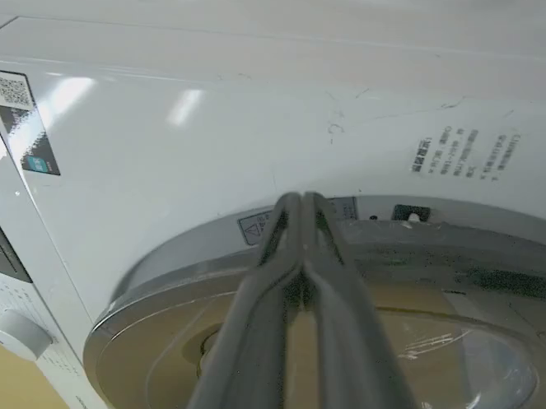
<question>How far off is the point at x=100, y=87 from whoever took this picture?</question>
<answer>7.6 in</answer>
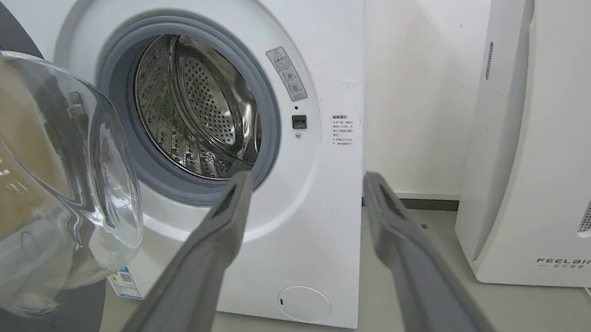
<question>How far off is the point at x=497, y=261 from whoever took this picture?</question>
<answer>25.5 in</answer>
